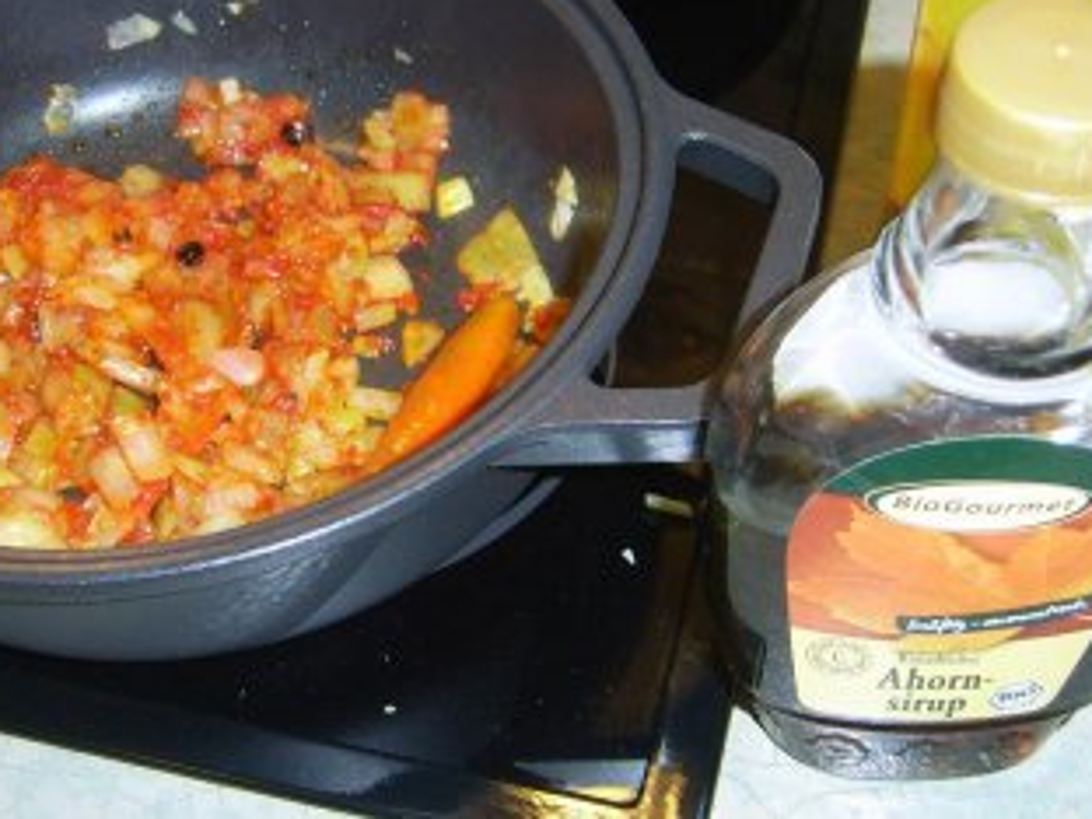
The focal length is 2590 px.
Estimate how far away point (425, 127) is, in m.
0.682
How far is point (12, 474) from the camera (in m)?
0.624
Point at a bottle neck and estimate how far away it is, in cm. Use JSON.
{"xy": [1006, 278], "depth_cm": 45.4}
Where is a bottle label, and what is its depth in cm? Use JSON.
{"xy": [957, 579], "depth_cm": 48.5}
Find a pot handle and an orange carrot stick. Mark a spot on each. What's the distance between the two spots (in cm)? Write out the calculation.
Pot handle: pixel (775, 274), depth ≈ 51.4 cm
Orange carrot stick: pixel (453, 379), depth ≈ 60.9 cm
Gap across the image ≈ 6.6 cm
Depth gap = 60.9 - 51.4 = 9.5 cm
Total distance = √(gap across the image² + depth gap²) = √(6.6² + 9.5²) = 11.6 cm
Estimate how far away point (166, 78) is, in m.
0.717
